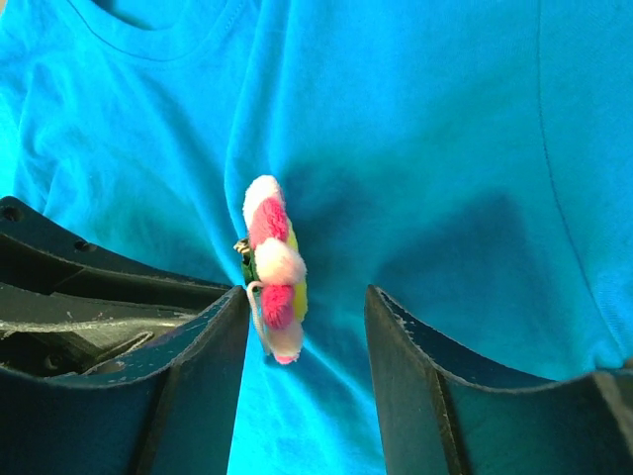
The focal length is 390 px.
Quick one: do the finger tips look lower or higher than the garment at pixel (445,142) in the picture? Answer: lower
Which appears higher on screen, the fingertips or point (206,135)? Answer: point (206,135)
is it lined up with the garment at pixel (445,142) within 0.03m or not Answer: no
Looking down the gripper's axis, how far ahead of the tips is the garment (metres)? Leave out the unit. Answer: 0.024
